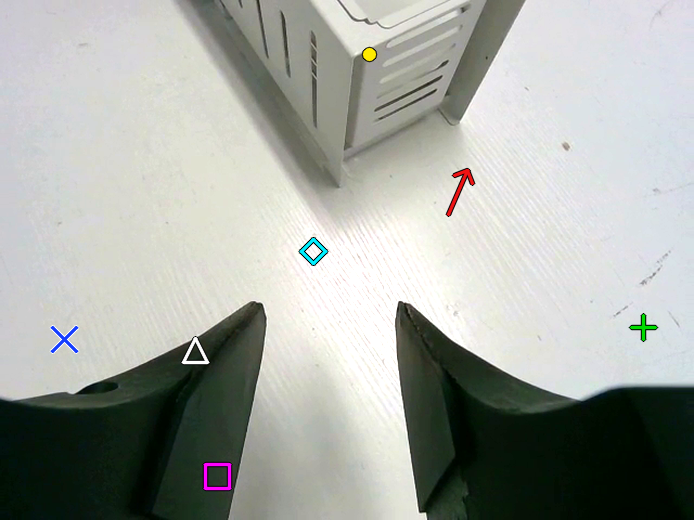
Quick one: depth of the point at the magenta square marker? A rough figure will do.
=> 10 cm
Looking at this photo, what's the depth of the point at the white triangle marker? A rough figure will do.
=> 10 cm
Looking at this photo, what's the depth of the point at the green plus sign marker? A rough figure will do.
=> 29 cm
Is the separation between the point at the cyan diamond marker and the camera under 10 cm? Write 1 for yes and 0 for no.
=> 0
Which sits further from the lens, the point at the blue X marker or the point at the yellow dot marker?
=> the point at the blue X marker
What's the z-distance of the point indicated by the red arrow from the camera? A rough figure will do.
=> 31 cm
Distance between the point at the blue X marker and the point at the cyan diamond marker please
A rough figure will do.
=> 17 cm
